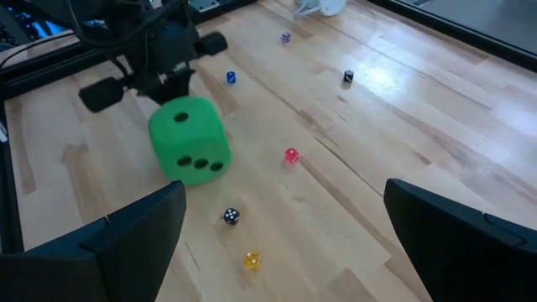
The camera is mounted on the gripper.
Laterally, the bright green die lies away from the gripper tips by 9 cm left.
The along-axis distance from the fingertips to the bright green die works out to 18 cm.
